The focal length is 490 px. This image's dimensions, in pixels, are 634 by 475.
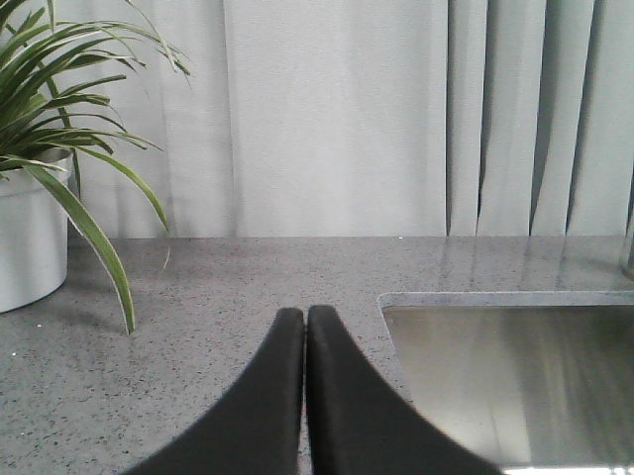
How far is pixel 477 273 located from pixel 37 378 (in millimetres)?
452

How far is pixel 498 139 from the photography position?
642 millimetres

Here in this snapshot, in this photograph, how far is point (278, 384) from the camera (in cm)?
8.1

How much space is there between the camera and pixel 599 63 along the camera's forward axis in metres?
0.61

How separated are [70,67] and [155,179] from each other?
0.19 metres

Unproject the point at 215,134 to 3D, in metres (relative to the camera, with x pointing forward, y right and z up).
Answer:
(0.637, -0.115, 0.109)

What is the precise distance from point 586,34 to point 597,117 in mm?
105

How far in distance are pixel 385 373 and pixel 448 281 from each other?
19.3cm

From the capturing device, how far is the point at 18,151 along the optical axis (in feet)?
1.46

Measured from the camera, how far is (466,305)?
0.51 m

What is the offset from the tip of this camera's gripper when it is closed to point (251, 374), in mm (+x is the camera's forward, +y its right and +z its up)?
(-36, -9, 3)

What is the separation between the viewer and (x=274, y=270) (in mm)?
569

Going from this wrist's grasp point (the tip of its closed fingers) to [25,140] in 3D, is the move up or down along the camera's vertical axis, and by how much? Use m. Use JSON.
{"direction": "up", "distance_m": 0.102}

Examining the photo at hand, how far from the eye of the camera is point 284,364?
0.287 ft

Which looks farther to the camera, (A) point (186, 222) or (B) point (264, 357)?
(A) point (186, 222)

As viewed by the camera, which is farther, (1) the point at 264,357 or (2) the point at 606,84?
(2) the point at 606,84

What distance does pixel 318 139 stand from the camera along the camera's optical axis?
0.64m

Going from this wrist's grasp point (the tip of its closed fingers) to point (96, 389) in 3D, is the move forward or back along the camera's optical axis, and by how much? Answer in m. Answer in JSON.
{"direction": "forward", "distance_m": 0.236}

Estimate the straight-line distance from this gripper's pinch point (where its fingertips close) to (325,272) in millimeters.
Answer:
447

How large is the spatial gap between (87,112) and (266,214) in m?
0.26

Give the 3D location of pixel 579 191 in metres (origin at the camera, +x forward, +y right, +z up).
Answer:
(0.662, 0.371, 0.035)

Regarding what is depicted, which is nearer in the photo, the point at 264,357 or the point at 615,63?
the point at 264,357

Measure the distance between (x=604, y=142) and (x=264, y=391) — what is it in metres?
0.70

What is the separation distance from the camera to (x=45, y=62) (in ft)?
1.65

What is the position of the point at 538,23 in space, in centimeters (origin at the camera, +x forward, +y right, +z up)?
(58.8, 28.1, 23.3)
